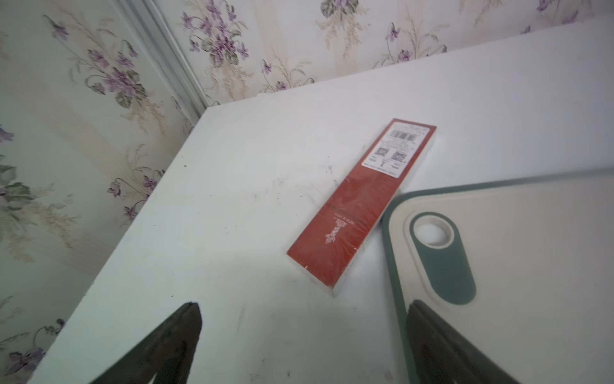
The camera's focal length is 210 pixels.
depth to the spot at pixel (457,146)	8.9 in
flat red box visible	yes
3D dist the spot at pixel (258,159) to the spot at pixel (342,94)	7.2 in
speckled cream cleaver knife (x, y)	not in the image
